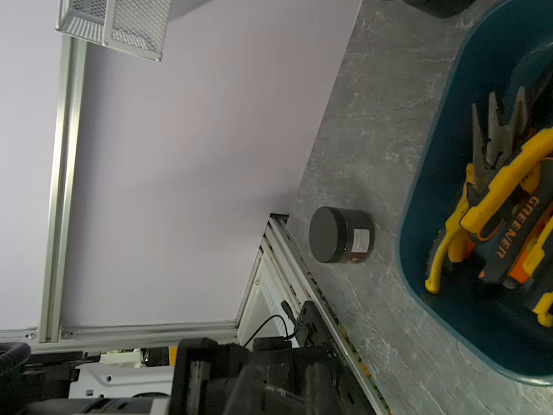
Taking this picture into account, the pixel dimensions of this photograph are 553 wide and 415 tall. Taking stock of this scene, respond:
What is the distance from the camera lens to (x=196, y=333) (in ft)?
2.649

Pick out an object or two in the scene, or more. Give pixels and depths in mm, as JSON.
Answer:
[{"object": "small jar", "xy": [342, 235], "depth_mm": 438}]

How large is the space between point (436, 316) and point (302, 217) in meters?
0.345

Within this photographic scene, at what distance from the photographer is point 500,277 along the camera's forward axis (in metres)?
0.250

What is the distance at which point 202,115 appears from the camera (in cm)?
60.3

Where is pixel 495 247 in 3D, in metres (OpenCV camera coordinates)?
(0.155, 0.025, 0.251)

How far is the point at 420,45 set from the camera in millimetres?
409

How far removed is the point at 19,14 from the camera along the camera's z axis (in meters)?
0.460

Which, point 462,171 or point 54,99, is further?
point 54,99

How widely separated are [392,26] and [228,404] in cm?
48.3

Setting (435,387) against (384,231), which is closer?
(435,387)

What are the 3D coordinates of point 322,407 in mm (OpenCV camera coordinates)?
(10, 40, 79)

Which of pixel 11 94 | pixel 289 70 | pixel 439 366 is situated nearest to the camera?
pixel 439 366

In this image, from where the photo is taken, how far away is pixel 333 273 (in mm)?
528

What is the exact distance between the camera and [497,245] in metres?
0.250

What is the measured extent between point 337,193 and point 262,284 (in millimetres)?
297

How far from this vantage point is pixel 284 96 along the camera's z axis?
24.89 inches

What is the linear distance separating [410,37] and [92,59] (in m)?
0.445
